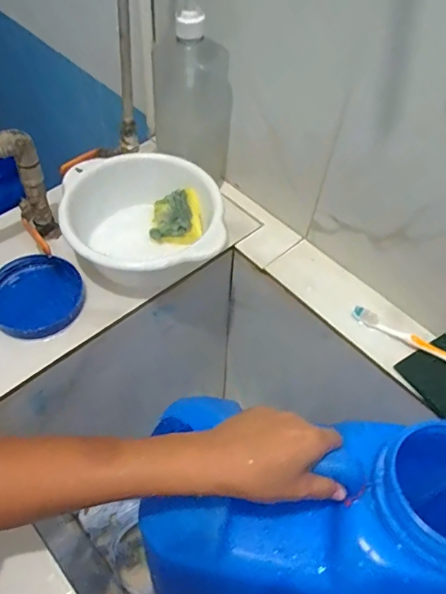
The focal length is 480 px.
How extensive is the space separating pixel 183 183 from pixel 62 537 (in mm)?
619

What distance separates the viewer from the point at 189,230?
2.131 ft

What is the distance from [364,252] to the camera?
634mm

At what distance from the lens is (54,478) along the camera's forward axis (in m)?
0.320

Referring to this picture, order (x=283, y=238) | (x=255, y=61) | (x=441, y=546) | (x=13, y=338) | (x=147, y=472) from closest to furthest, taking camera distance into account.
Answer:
(x=147, y=472) → (x=441, y=546) → (x=13, y=338) → (x=255, y=61) → (x=283, y=238)

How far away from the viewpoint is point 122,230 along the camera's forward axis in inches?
26.26

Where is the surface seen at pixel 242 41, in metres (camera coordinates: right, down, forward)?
(0.020, -0.303, 0.601)

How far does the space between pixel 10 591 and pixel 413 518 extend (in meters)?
0.364

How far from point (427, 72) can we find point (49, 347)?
19.10 inches

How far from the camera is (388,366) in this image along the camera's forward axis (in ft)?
1.924

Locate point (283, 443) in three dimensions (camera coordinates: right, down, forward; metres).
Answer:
(0.044, 0.111, 0.358)

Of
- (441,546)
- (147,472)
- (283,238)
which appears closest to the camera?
(147,472)

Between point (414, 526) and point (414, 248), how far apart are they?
31.3 cm

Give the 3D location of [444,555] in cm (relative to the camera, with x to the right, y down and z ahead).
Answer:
(17.0, 20.1, 37.4)

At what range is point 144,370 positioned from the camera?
2.305 ft

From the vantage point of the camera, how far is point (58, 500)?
1.062ft

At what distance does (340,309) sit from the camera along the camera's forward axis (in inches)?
24.62

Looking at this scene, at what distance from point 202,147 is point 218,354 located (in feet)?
1.067

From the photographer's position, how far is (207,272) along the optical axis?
670 millimetres

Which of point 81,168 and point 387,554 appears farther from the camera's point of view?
point 81,168

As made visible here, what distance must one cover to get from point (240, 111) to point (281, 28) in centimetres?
10.6

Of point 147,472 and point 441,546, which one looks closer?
point 147,472

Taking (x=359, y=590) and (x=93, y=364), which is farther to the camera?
(x=93, y=364)
